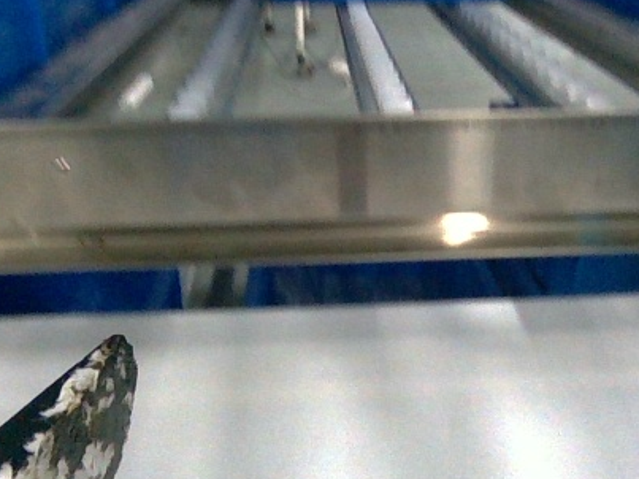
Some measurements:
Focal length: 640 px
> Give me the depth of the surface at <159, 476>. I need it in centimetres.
39.2 centimetres
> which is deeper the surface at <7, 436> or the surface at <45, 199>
the surface at <45, 199>
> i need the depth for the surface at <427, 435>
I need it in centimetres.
40.8 centimetres
